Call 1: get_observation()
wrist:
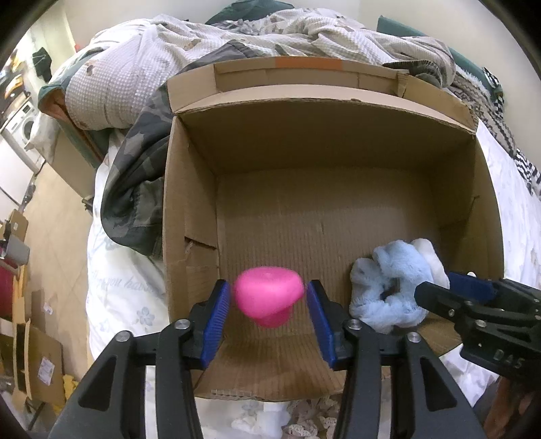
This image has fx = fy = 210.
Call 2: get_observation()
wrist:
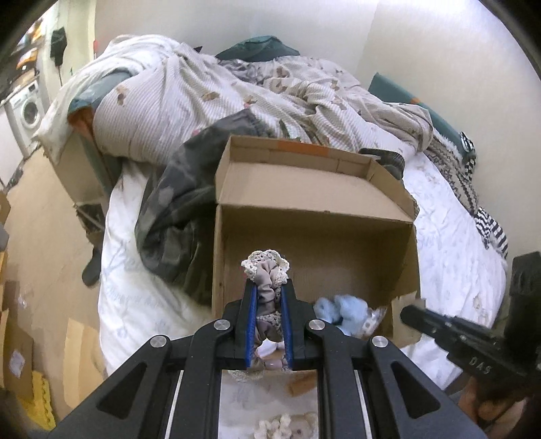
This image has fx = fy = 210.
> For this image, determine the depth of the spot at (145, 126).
31.8 cm.
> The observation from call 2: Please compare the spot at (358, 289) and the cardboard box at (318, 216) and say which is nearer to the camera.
The cardboard box at (318, 216).
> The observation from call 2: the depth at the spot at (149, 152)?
35.1 cm.
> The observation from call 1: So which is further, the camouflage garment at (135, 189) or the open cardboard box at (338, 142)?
The camouflage garment.
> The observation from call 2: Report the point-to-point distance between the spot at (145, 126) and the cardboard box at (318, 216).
35.9 cm.
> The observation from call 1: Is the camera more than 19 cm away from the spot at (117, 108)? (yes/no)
Yes.
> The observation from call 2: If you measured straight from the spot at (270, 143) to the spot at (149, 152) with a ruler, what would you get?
24.5 cm.
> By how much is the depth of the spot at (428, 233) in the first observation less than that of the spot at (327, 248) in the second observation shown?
13.8 cm.
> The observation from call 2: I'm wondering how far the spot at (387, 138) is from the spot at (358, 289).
60.4 cm.
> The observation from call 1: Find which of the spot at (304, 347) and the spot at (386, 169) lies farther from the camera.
The spot at (386, 169).
